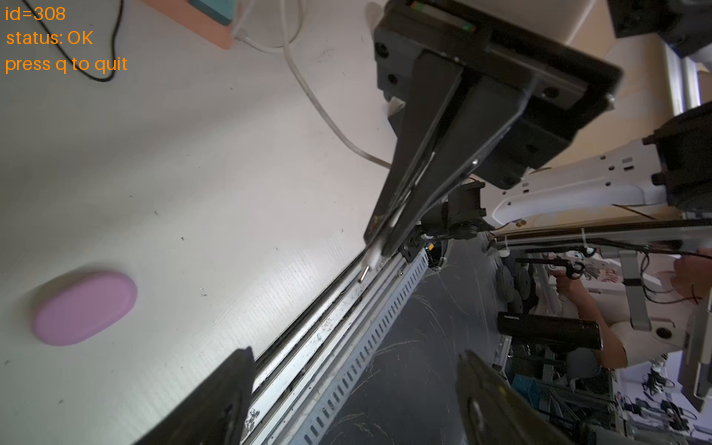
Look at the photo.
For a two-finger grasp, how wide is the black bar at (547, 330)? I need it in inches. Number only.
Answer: 2.7
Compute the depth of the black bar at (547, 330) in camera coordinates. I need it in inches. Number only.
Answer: 26.0
